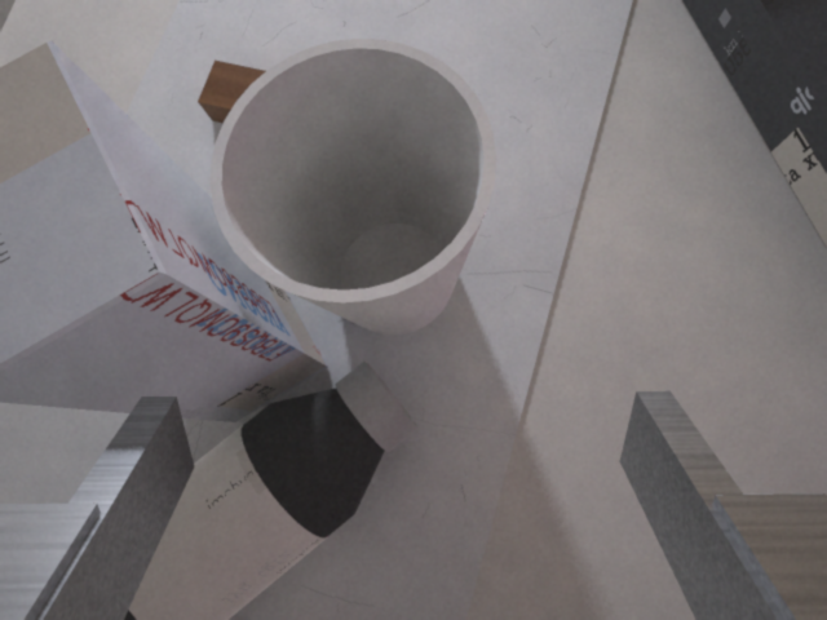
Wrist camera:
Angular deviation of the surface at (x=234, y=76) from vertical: 90°
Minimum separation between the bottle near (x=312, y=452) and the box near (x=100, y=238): 0.007 meters
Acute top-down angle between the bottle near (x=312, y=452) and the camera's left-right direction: 39°
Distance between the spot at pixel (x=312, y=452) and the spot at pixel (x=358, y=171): 0.096 meters
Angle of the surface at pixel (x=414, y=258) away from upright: 90°
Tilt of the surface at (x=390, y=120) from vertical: 7°
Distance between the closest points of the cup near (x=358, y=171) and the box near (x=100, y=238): 0.006 meters
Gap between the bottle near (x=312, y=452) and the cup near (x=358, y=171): 0.012 meters
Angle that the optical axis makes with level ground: 76°
